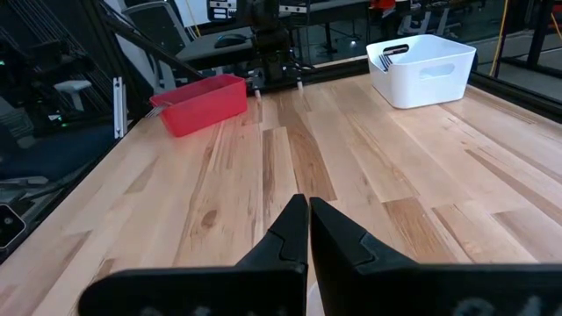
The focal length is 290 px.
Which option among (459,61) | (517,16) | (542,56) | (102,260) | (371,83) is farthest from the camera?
(517,16)

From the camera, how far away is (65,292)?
0.927 ft

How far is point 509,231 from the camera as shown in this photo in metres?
0.25

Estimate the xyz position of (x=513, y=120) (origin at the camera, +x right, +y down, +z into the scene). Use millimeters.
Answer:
(329, -53, 408)

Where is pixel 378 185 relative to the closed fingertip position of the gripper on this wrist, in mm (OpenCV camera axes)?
(100, 15, 233)

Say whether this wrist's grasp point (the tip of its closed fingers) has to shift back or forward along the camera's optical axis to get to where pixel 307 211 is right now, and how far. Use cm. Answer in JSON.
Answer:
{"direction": "back", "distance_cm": 2.0}

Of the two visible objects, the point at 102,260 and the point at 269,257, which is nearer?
the point at 269,257

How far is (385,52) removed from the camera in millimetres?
614

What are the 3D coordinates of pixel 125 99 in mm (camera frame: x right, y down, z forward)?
(-387, -139, 677)

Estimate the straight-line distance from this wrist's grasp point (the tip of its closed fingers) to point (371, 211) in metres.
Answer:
0.22

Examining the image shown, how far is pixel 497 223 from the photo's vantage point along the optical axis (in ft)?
0.86

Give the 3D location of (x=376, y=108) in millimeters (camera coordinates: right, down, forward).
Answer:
(167, -91, 527)

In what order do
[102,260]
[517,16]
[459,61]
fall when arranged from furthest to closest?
[517,16] → [459,61] → [102,260]

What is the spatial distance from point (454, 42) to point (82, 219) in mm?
670

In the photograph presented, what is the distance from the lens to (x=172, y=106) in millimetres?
535

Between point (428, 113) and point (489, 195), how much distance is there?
21.1 cm

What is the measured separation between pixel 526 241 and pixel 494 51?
13.169 ft

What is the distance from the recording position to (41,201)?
1.365 feet

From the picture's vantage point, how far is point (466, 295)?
3.6 centimetres

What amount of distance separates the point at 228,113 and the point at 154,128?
0.18m

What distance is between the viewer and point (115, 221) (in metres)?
0.37

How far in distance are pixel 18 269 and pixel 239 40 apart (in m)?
0.95

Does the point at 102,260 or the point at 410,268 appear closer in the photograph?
the point at 410,268

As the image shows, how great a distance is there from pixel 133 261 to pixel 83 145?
152.1 centimetres

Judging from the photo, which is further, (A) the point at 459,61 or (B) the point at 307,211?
(A) the point at 459,61

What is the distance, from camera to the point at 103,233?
0.35m

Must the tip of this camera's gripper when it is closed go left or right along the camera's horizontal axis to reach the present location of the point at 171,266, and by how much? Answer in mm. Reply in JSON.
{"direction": "left", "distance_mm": 128}
